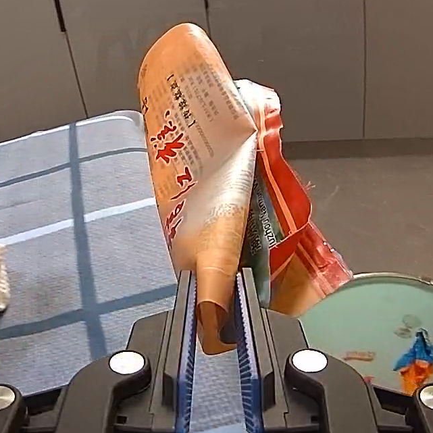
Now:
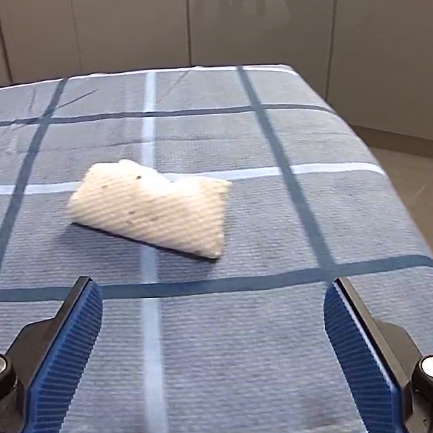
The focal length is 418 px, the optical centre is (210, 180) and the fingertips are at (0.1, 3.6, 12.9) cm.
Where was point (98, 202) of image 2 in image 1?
out of view
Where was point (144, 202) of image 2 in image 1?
out of view
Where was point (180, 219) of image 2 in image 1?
out of view
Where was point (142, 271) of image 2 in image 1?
out of view
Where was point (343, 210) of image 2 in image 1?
[120, 250]
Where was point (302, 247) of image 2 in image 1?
[73, 291]
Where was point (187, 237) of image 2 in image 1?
out of view
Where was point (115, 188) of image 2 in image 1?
out of view
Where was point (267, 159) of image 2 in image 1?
[66, 212]
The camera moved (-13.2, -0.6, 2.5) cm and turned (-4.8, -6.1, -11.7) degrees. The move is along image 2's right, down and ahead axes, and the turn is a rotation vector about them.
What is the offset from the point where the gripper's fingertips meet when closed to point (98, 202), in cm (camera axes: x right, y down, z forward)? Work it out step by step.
Match in image 1: out of view, so can't triangulate
Depth by eye ≈ 26.3 cm
Right of the camera ≈ -7.2 cm
Down from the camera ≈ 1.4 cm
From the fingertips = (right, down, depth) − fingertips = (-7.2, 1.4, 26.3) − (0.1, 3.6, 12.9) = (-7.3, -2.2, 13.4) cm
Between the fingers? no
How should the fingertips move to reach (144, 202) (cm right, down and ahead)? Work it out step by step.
Match in image 1: out of view, so can't triangulate
Depth by eye ≈ 25.4 cm
Right of the camera = (x − centre x) × depth / focal length = (144 − 210) × 25.4 / 418 = -4.0 cm
Down from the camera = (y − centre y) × depth / focal length = (202 − 180) × 25.4 / 418 = 1.3 cm
From the fingertips = (right, down, depth) − fingertips = (-4.0, 1.3, 25.4) − (0.1, 3.6, 12.9) = (-4.1, -2.3, 12.5) cm
Between the fingers? no
